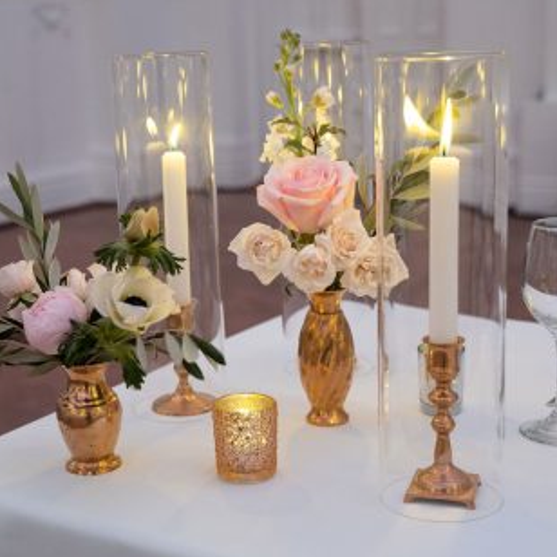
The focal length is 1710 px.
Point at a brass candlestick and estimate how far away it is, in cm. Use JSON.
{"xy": [443, 427], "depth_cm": 129.1}
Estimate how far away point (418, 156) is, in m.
1.268
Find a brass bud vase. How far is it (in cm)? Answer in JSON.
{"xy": [326, 358], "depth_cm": 147.6}
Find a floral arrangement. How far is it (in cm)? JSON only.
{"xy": [322, 199], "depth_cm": 143.2}
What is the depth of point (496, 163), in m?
1.254
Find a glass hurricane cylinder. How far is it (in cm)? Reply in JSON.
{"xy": [440, 281], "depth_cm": 126.8}
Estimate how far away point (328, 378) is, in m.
1.481
